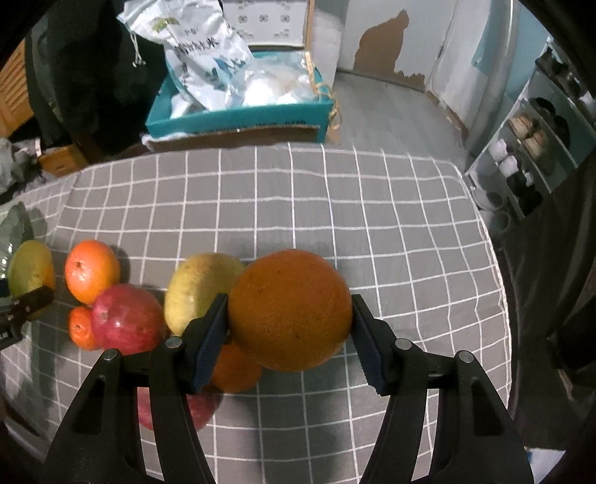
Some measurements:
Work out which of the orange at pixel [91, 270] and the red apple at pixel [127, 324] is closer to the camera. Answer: The red apple
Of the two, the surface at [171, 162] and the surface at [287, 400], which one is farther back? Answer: The surface at [171, 162]
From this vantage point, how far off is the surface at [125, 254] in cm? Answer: 21.0 cm
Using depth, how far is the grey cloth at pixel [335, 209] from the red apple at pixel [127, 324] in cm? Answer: 22.7 cm
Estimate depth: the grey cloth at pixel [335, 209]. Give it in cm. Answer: 24.5 cm
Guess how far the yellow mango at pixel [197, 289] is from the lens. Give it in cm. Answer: 14.4 cm
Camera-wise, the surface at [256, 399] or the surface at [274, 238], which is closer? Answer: The surface at [256, 399]
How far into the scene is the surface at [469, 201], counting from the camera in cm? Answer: 23.4 cm
